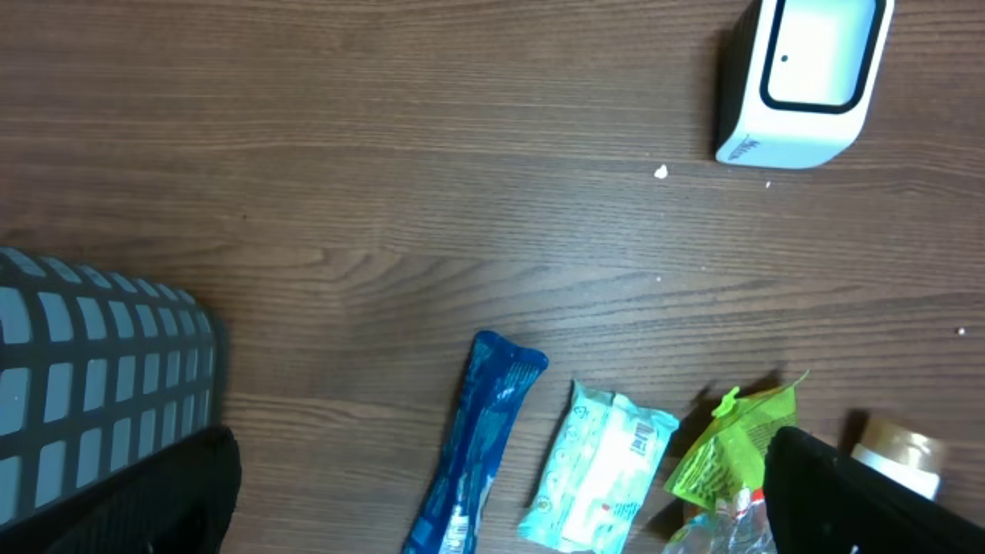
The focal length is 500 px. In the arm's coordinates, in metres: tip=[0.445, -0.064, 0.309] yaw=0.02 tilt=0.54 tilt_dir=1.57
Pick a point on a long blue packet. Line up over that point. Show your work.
Long blue packet: at (508, 367)
Going straight down, the gripper lands at: (488, 355)
Error right in the image ~ 0.015 m
Error up in the image ~ -0.007 m
Image right, in the arm's axes = (cos(yaw), sin(yaw)) = (cos(0.02), sin(0.02)) = (1.000, 0.020)
Image up, in the arm's axes = (-sin(yaw), cos(yaw)) = (-0.020, 1.000)
Move = error right * image right + error up * image up = 0.015 * (1.000, 0.020) + (-0.007) * (-0.020, 1.000) = (0.015, -0.007) m
Target = tip + move = (0.445, -0.064) + (0.015, -0.007) = (0.460, -0.071) m
Length of the move = sqrt(0.015**2 + (-0.007)**2) = 0.017 m
Lined up already (within 0.02 m)? 0.017 < 0.02, so yes
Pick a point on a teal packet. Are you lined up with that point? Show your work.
Teal packet: at (613, 436)
Going straight down, the gripper lands at: (488, 355)
Error right in the image ~ 0.094 m
Error up in the image ~ -0.059 m
Image right, in the arm's axes = (cos(yaw), sin(yaw)) = (cos(0.02), sin(0.02)) = (1.000, 0.020)
Image up, in the arm's axes = (-sin(yaw), cos(yaw)) = (-0.020, 1.000)
Move = error right * image right + error up * image up = 0.094 * (1.000, 0.020) + (-0.059) * (-0.020, 1.000) = (0.095, -0.057) m
Target = tip + move = (0.445, -0.064) + (0.095, -0.057) = (0.540, -0.121) m
Length of the move = sqrt(0.095**2 + (-0.057)**2) = 0.111 m
Lined up (within 0.02 m)? 0.111 >= 0.02, so no
